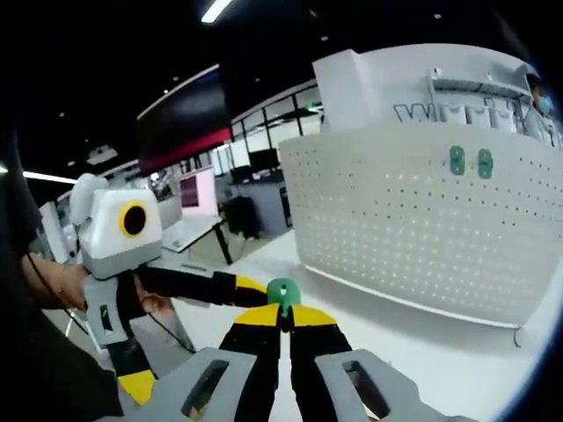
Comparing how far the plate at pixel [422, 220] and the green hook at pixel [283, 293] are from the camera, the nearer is the green hook.
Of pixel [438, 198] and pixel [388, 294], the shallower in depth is pixel [438, 198].
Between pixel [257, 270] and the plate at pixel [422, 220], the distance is 0.499 m.
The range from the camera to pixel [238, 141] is 5.122 m.
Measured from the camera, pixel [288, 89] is 3.360 m away.
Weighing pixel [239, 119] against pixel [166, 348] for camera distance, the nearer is pixel [166, 348].
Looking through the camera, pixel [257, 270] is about 0.593 m away.
